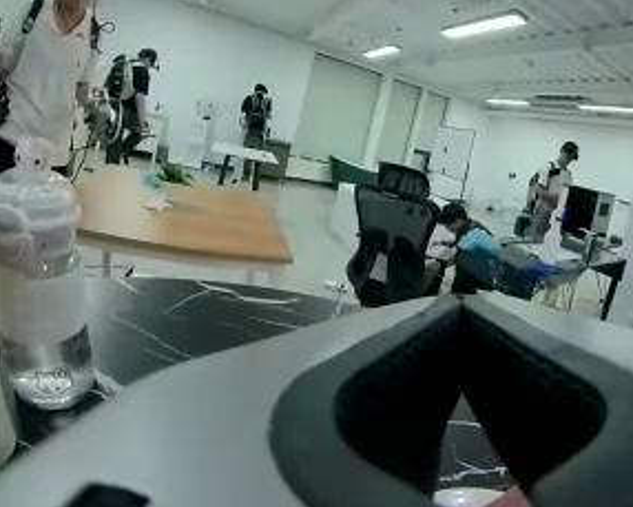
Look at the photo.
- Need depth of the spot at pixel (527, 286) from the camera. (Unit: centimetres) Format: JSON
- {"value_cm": 128.6}
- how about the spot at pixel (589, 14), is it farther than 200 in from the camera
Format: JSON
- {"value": false}
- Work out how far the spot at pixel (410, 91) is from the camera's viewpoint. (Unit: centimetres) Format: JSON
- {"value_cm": 525.5}
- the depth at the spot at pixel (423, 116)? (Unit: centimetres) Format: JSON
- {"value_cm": 529.8}
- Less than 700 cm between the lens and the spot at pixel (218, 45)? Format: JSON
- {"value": true}
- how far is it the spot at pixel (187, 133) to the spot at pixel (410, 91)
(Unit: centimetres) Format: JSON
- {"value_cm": 395.2}
